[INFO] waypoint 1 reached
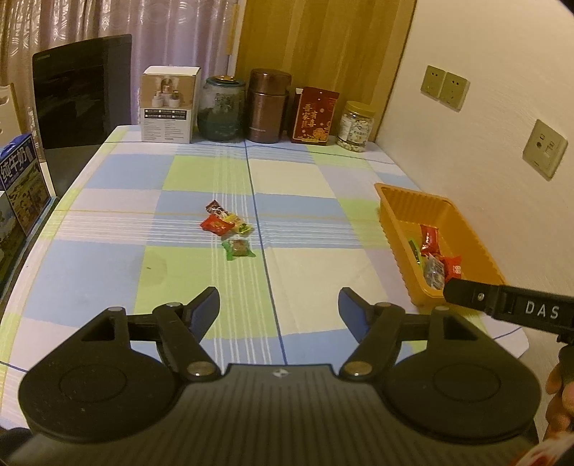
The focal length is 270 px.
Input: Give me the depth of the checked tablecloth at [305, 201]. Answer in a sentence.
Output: The depth is 53.4 cm.
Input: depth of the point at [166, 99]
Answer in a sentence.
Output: That's 55.4 cm.
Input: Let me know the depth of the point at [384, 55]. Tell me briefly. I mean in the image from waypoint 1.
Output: Maybe 68.3 cm.
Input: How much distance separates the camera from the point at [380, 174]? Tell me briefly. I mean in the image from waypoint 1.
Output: Close to 70.4 cm.
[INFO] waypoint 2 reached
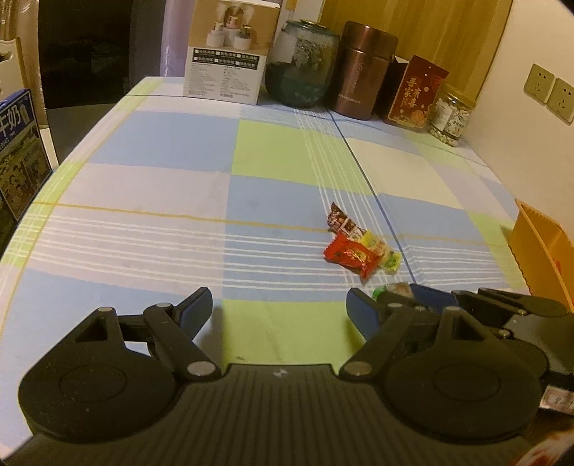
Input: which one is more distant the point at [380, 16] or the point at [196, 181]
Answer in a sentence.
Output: The point at [380, 16] is the farther one.
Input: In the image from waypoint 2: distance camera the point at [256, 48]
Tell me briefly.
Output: Depth: 36.3 cm.
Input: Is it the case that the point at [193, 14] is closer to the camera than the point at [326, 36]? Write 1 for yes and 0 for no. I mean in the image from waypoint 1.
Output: 0
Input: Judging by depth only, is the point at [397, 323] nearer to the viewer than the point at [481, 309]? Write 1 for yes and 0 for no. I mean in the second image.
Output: 1
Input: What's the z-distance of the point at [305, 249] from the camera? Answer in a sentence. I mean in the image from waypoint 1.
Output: Its depth is about 42.9 cm.
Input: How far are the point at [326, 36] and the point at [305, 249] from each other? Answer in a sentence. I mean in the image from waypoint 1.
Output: That's roughly 62.7 cm.
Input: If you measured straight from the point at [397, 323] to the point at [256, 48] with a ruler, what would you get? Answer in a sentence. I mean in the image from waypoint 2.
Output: The distance is about 43.3 cm.
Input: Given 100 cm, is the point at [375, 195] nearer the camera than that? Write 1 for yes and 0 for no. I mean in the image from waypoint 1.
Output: 1
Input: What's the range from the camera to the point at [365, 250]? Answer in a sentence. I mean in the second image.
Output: The point at [365, 250] sits about 22.9 cm away.
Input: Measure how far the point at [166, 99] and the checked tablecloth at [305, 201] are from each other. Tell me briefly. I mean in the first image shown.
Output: Around 41.4 cm.
